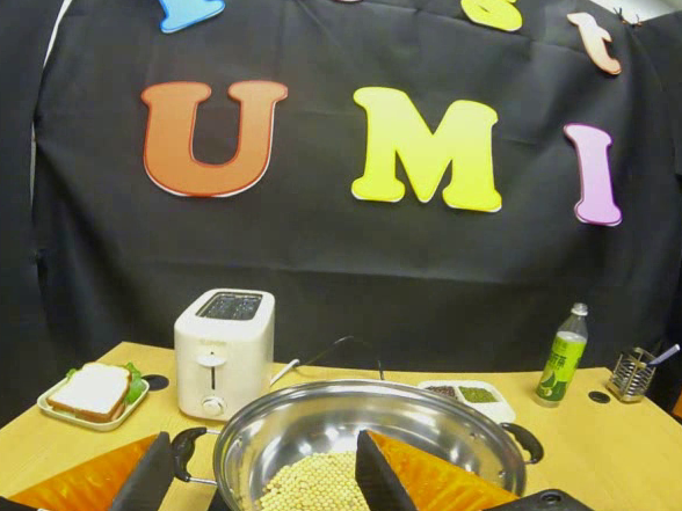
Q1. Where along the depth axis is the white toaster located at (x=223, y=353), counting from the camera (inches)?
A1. ~16.4 in

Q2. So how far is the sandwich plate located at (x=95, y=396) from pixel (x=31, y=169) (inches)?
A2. ~24.4 in

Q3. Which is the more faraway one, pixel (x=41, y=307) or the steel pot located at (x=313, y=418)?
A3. pixel (x=41, y=307)

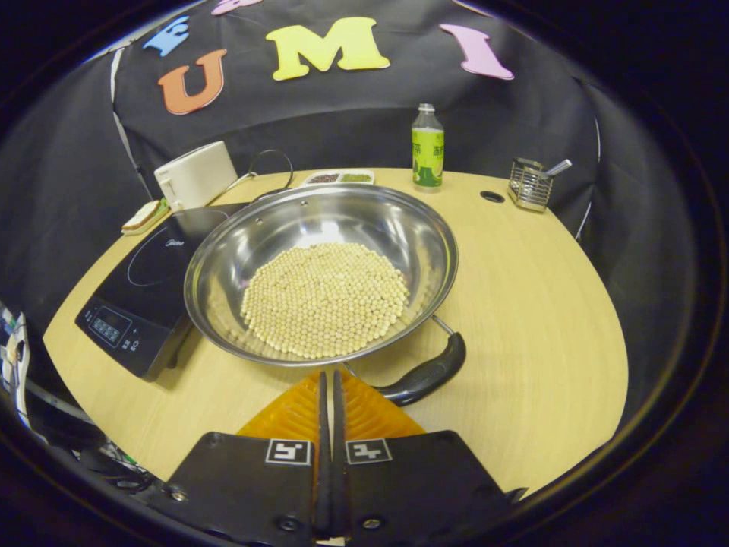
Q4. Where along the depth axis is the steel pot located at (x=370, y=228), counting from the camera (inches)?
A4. ~12.3 in

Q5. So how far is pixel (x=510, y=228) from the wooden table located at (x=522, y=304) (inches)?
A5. ~7.4 in

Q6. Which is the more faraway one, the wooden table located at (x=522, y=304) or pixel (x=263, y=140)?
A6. pixel (x=263, y=140)

